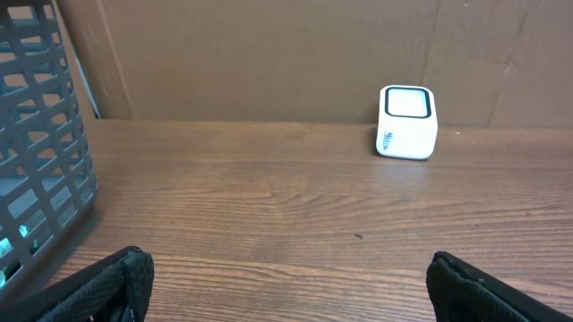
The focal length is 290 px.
From the fingertips, the distance to the grey basket near (48, 184) comes to 30 cm.
